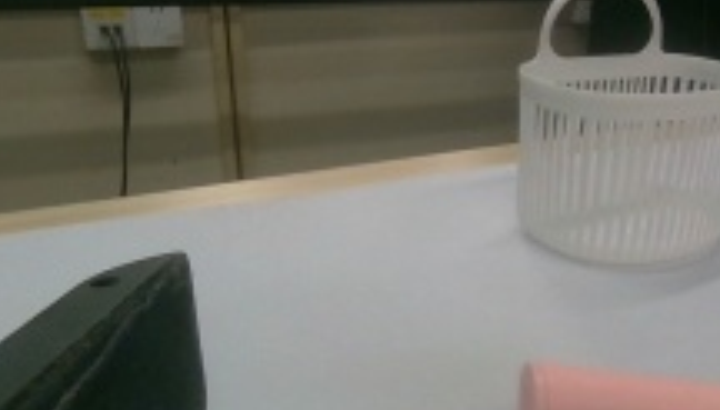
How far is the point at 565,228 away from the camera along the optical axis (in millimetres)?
369

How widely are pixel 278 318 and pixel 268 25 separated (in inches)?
49.64

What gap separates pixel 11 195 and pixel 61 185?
0.274ft

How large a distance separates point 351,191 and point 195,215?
0.319ft

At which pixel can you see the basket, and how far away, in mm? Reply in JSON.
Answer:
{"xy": [635, 158], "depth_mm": 336}

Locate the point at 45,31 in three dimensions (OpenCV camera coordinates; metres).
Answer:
(-0.539, -0.299, 1.349)

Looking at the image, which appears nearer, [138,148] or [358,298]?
[358,298]

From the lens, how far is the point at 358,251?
15.34 inches

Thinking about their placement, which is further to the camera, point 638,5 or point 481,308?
point 638,5

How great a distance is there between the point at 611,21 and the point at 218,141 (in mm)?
831

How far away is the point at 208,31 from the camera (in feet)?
4.755

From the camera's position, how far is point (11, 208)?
1.428 meters

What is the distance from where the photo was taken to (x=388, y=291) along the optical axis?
0.347 m

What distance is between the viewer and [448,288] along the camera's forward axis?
348 mm

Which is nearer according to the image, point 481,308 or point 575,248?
point 481,308

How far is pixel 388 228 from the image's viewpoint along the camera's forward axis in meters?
0.417

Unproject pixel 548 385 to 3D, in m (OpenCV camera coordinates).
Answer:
(0.058, 0.055, 0.214)

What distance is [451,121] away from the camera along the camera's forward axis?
1748 millimetres
